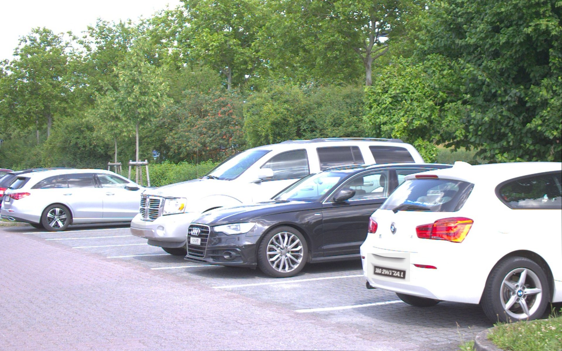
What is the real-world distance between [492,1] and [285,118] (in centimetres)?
1100

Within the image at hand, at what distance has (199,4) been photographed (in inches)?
2384

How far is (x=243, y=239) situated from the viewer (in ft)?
42.0

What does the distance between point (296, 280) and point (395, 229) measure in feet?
12.9

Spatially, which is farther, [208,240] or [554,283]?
[208,240]

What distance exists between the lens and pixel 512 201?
8744mm

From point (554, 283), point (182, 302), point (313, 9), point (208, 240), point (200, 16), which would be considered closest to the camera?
point (554, 283)

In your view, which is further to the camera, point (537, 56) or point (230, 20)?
point (230, 20)

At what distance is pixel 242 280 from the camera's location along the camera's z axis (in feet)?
42.9

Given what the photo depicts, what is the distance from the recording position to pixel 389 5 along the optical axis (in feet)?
137

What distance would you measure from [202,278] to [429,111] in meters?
9.92

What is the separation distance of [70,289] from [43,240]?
27.8 feet

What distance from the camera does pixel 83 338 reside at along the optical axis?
8.93 metres

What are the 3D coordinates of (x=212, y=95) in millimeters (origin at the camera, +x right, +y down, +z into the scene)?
(-2652, -3043, 40097)

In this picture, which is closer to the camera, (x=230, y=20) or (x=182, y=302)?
(x=182, y=302)

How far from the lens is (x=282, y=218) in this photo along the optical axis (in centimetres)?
1297

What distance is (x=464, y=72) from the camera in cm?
2320

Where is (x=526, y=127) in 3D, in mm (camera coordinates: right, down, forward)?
(5162, -923, 20907)

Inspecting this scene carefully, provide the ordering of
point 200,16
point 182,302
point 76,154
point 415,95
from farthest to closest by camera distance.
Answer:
point 200,16 > point 76,154 > point 415,95 > point 182,302

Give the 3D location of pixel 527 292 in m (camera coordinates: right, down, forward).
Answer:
(2.14, 1.03, 8.64)

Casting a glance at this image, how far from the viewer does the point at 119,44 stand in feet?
229

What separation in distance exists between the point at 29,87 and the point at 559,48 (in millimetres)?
64363

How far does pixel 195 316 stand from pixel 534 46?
12.6m
